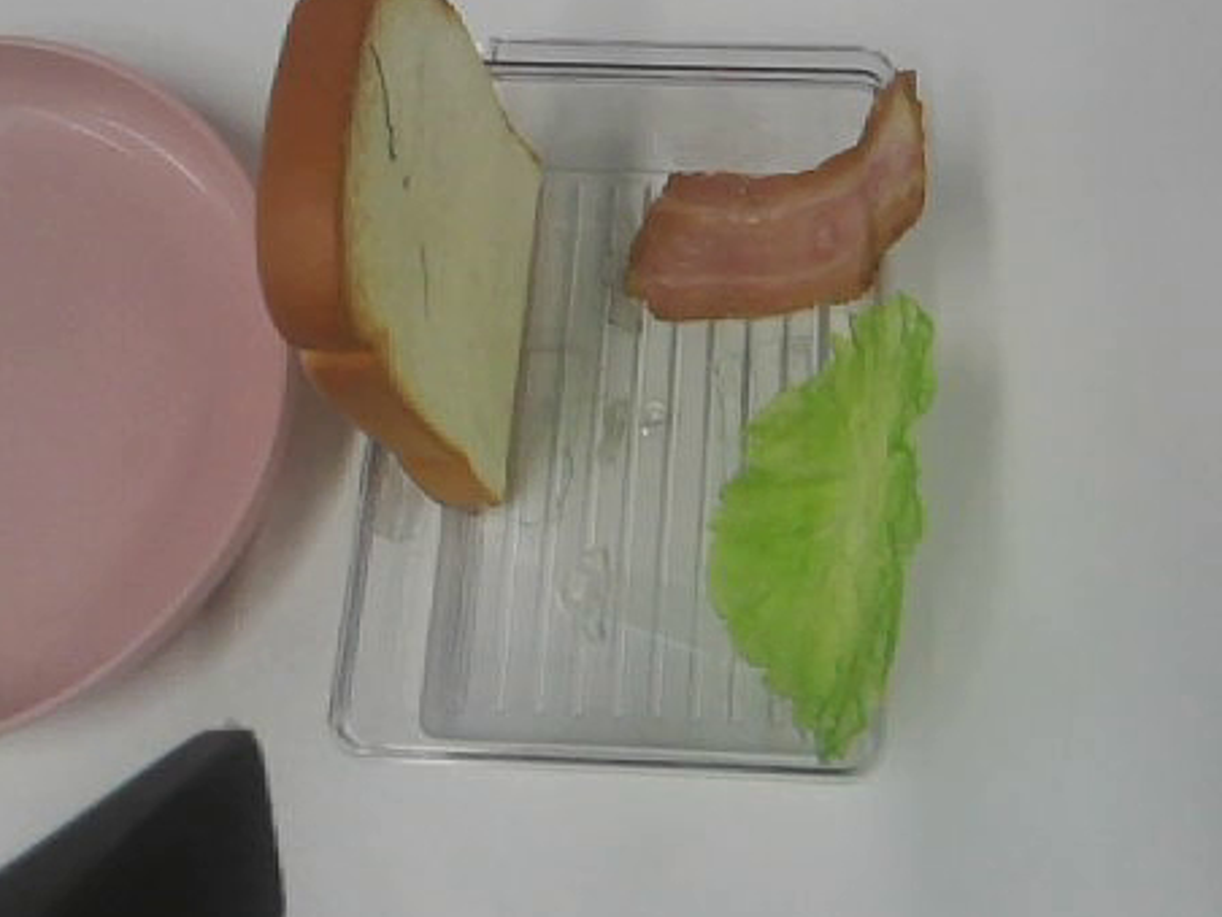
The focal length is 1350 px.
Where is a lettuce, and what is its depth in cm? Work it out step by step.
Position in the image: (817, 526)
Opposite edges: (779, 692), (865, 312)
Size in pixels = sqrt((865 - 779)^2 + (692 - 312)^2) = 390 px
True size ≈ 10.3 cm
Distance from the camera = focal length * true size / size in pixels = 1350 * 10.3 / 390 = 35.7 cm
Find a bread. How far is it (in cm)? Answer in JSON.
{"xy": [398, 190], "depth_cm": 29.3}
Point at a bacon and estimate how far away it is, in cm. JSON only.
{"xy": [734, 244], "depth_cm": 39.8}
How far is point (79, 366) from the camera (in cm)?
39.9
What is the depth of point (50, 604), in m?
0.380
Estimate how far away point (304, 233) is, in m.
0.266
